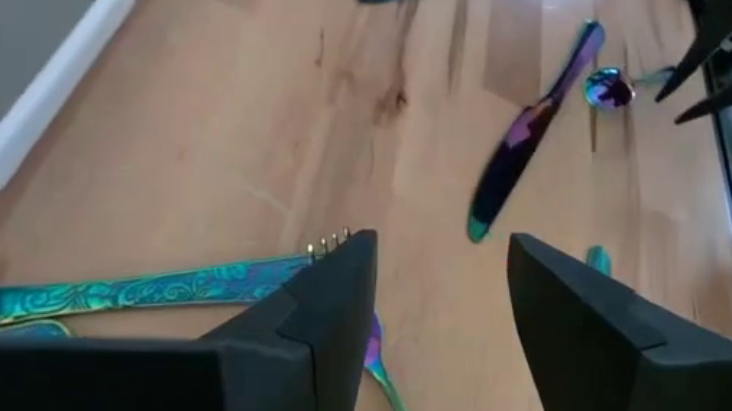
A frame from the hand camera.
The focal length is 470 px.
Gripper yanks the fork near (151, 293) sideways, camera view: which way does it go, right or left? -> right
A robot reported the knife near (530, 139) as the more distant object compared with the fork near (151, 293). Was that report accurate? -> yes
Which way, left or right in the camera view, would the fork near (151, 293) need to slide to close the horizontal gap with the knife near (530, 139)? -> right
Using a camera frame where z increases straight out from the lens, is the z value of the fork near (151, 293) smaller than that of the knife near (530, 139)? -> yes
